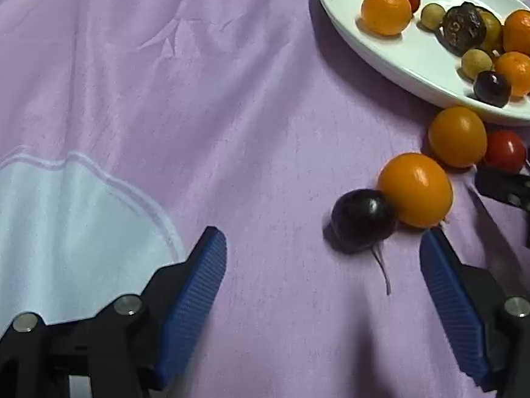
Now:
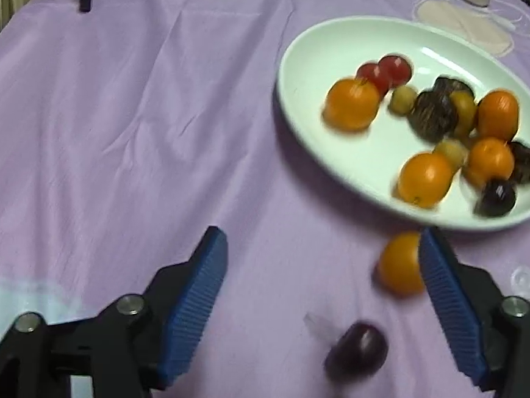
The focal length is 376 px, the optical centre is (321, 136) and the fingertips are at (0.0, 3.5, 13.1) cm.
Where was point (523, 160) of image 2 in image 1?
out of view
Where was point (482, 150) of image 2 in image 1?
[508, 59]
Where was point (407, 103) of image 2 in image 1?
[436, 19]
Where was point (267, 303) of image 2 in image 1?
[309, 173]
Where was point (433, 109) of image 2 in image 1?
[462, 22]
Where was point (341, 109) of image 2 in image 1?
[376, 14]
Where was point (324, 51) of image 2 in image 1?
out of view
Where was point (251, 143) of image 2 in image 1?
[292, 34]
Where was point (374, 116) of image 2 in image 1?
[405, 27]
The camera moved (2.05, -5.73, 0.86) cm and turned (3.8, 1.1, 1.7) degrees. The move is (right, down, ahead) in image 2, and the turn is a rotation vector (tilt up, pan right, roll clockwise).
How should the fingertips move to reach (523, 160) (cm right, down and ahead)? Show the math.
Match in image 1: out of view, so can't triangulate
Depth: about 26.2 cm
Right of the camera: about 15.8 cm
Down from the camera: about 1.9 cm
From the fingertips = (right, down, depth) - fingertips = (15.8, 1.9, 26.2) - (0.0, 3.5, 13.1) = (15.8, -1.6, 13.1) cm
If I closed now, would that point be between the fingertips? no
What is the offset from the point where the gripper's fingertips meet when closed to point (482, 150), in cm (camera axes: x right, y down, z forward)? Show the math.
Match in image 1: (508, 59)
Lens distortion: too large to triangulate
Depth: about 26.4 cm
Right of the camera: about 12.1 cm
Down from the camera: about 1.1 cm
From the fingertips = (right, down, depth) - fingertips = (12.1, 1.1, 26.4) - (0.0, 3.5, 13.1) = (12.1, -2.4, 13.3) cm
If I closed now, would that point be between the fingertips? no
